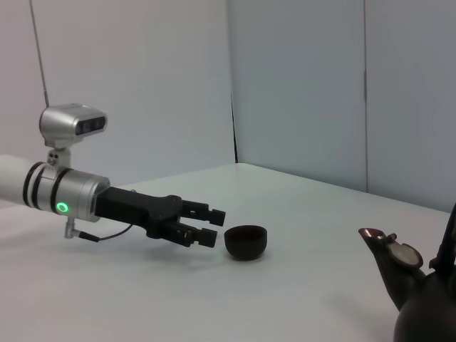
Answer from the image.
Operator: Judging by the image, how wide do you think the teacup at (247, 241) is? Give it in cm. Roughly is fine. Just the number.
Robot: 5
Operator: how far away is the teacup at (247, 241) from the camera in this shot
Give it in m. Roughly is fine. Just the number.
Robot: 0.49
